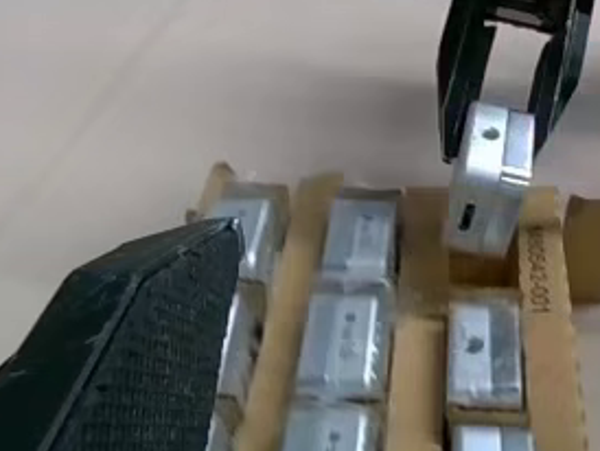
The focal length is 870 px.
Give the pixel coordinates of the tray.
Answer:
(572, 283)

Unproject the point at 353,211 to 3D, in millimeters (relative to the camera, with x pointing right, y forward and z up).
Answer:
(19, 308, 5)

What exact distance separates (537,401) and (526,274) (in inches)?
2.10

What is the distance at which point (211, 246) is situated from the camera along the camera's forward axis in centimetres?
9.7

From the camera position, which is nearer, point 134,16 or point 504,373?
point 504,373

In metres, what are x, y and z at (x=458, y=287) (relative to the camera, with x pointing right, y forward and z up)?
(0.057, 0.309, -0.023)

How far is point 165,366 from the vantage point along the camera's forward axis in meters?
0.083

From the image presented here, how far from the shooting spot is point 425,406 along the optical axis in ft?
0.850

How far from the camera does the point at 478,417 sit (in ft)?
0.808

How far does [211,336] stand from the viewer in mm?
97

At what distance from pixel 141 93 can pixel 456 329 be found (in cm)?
25.1

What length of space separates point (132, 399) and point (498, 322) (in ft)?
0.672

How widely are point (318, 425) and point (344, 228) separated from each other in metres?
0.080

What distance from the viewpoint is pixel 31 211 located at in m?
0.395

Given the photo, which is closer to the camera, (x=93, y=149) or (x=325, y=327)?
(x=325, y=327)

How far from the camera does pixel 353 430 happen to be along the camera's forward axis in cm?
24.1

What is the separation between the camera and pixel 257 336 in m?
0.283
